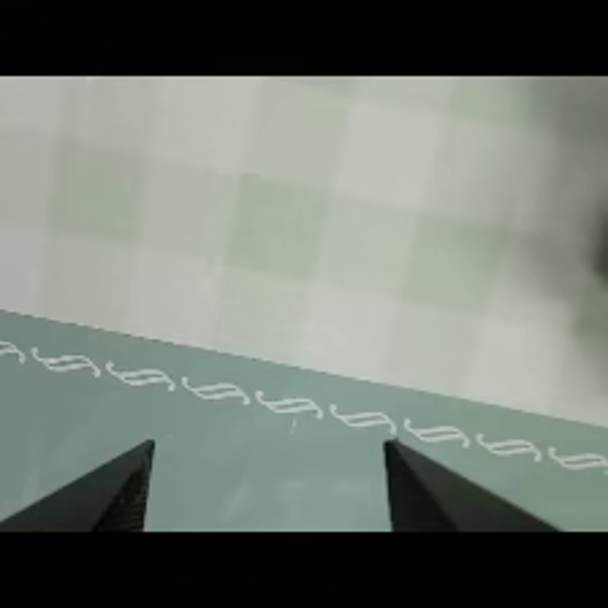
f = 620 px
If you stretched a string from the spot at (109, 259) straight to the spot at (256, 468), how long would it be? Roughly is fine.
Approx. 125 mm
What distance is the spot at (109, 259) from the camera at? Roughly is fine.
Approx. 286 mm
Quick one: how much further out is the spot at (256, 468) than the spot at (58, 112)? Roughly is fine.
Approx. 42 mm
What is the depth value of the spot at (299, 115)? Roughly is fine.
Approx. 270 mm
Give the depth of the spot at (544, 367) relative to the camera. Roughly is fine.
Approx. 298 mm
